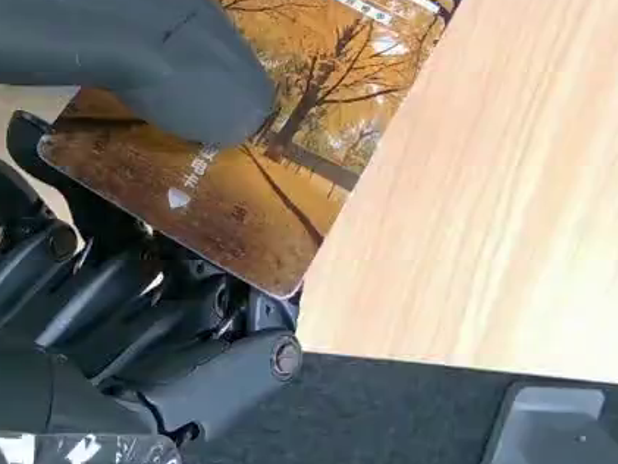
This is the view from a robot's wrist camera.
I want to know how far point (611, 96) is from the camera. 297 mm.
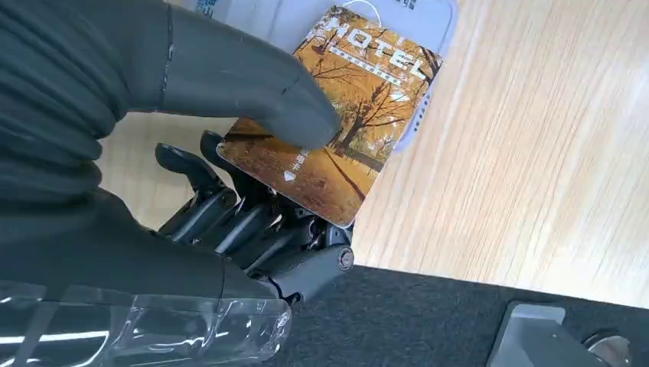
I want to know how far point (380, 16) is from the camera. 160 mm.
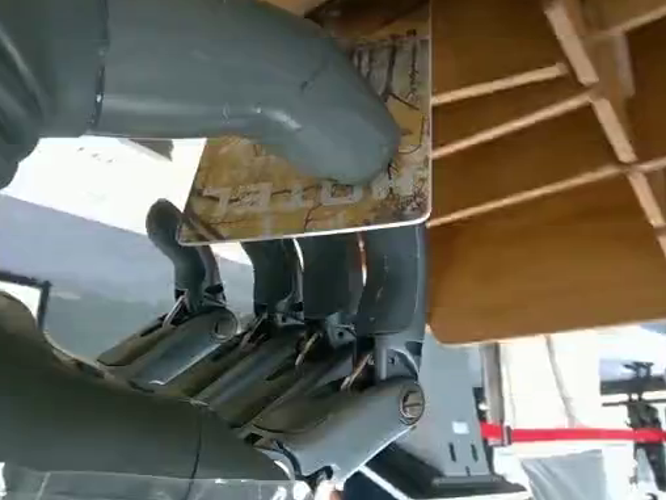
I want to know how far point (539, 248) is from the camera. 215 mm.
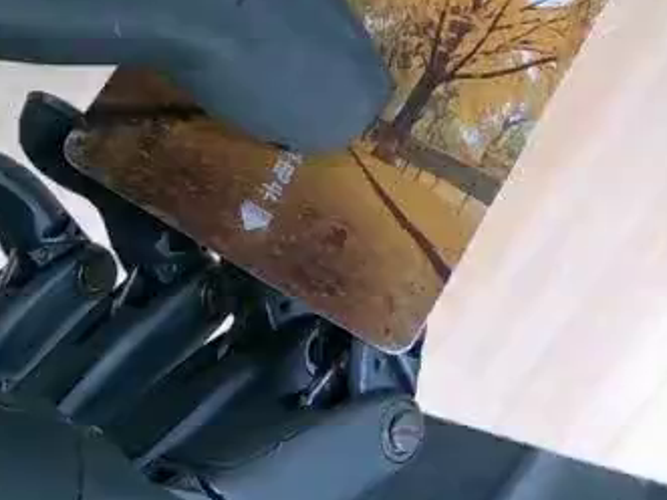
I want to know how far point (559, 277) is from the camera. 346 mm.
